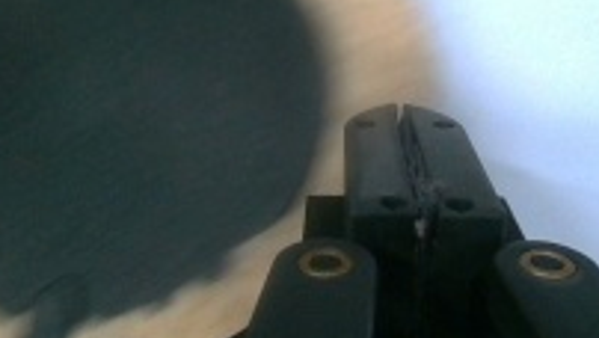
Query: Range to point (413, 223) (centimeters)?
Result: I'd estimate 7.7 cm.
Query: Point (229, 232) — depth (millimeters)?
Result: Maybe 116 mm.
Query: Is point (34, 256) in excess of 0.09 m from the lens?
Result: Yep
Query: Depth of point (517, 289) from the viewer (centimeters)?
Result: Roughly 6.6 cm.
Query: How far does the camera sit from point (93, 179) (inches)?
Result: Point (93, 179) sits about 4.9 in away.
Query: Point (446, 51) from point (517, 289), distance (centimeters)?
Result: Looks like 10.5 cm.
